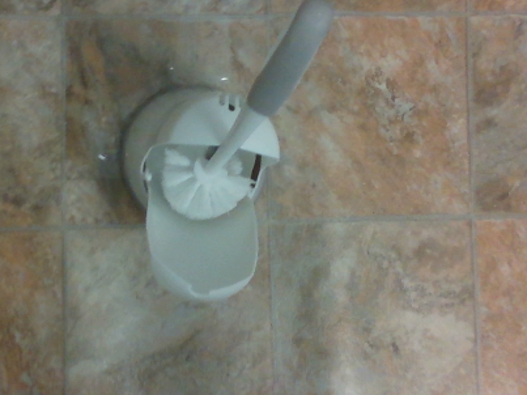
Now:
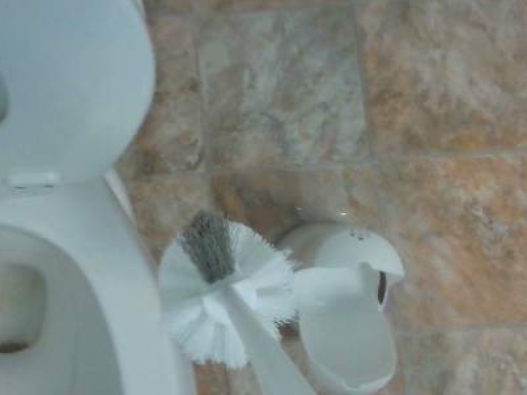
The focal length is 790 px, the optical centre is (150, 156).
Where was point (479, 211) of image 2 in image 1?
[381, 84]
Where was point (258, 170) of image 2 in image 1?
[126, 16]
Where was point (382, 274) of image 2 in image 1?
[254, 154]
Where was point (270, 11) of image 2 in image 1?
out of view
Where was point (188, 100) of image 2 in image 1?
out of view
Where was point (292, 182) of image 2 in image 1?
[166, 34]
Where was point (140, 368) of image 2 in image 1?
out of view
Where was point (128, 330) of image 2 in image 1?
out of view
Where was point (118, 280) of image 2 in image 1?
out of view
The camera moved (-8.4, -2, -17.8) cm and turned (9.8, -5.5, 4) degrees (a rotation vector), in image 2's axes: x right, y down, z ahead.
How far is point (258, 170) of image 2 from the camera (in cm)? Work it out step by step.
Match in image 1: (126, 16)
Lens distortion: small
Corrected for the turn = (126, 16) rotated by (-9.8, 5.5, -4) degrees = (197, 152)
Disparity in x = 197 - 258 = -61 px
Pixels from centre = 197 - 150 = 47 px
Depth = (focal length · move right - pixels from centre · move ahead) / disparity = (790 · (-8.4) - 47 · (-17.8)) / (-61) = (-6636 - (-836.6)) / (-61) = -5799.4 / (-61) = 95.1 cm
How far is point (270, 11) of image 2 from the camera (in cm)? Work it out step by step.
Match in image 1: out of view, so can't triangulate
Estimated depth ≈ 98.8 cm
